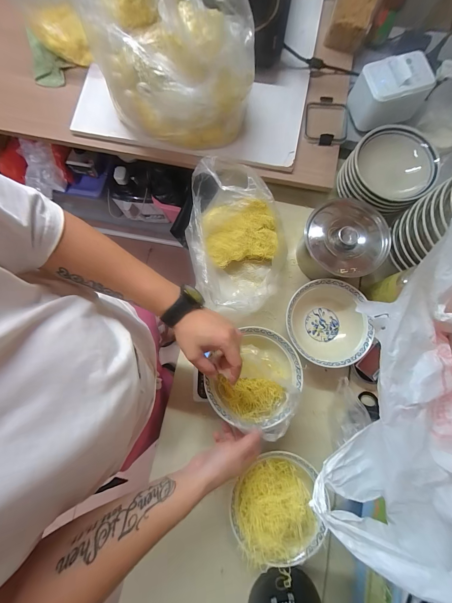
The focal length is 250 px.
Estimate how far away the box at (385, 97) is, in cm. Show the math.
Endpoints: (347, 105), (435, 77)
True size ~ 21.9 cm
Apparent size = sqrt((435 - 347)**2 + (105 - 77)**2) = 92 px
Distance from the camera = focal length * true size / apparent size = 250 * 21.9 / 92 = 59.5 cm
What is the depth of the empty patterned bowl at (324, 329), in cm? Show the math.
Endpoints: (330, 279), (330, 368)
True size ~ 20.1 cm
Apparent size = 368 - 279 = 89 px
Distance from the camera = focal length * true size / apparent size = 250 * 20.1 / 89 = 56.5 cm
